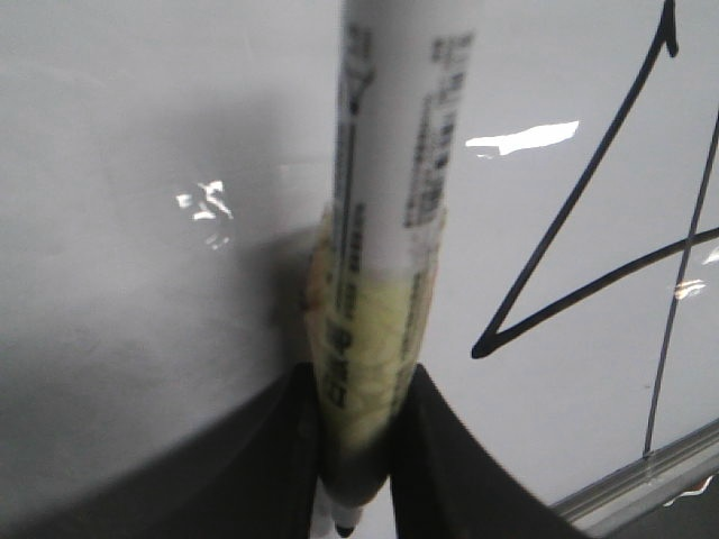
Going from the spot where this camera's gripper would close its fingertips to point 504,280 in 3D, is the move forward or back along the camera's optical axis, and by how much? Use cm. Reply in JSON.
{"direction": "forward", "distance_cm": 3.2}

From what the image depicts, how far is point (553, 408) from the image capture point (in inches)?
6.65

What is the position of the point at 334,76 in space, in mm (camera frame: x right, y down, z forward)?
(-5, -35, 114)

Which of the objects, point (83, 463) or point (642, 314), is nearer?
point (83, 463)

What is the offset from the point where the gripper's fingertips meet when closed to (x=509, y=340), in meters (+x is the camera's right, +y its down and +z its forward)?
(0.042, -0.007, 0.038)

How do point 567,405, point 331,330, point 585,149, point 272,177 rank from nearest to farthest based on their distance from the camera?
point 331,330
point 272,177
point 585,149
point 567,405

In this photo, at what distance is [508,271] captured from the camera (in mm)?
148

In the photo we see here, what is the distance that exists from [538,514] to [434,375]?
0.257 ft

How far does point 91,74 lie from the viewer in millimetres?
94

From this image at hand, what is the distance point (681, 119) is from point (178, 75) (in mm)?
143

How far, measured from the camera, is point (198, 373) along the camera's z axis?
0.115 m

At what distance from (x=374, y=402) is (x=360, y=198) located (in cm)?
4.2

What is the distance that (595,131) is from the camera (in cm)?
15.1

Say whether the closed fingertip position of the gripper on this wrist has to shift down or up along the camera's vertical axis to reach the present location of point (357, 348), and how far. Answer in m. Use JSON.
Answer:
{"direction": "up", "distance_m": 0.017}

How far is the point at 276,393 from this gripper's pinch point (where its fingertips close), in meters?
0.019

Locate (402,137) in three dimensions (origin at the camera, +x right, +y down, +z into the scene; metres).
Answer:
(0.005, -0.013, 0.066)

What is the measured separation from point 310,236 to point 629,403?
131 mm

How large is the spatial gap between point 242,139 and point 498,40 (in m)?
0.065

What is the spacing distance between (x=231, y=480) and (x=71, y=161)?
0.061 m

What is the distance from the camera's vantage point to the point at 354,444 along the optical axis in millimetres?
103

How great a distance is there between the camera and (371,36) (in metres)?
0.061

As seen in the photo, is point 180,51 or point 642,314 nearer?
point 180,51

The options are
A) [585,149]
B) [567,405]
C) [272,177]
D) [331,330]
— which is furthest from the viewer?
[567,405]

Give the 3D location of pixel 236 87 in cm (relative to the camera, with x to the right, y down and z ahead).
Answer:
(-2.3, -3.0, 10.6)

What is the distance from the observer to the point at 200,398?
0.116 metres

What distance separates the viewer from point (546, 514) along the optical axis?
0.067m

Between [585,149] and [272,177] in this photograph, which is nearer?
[272,177]
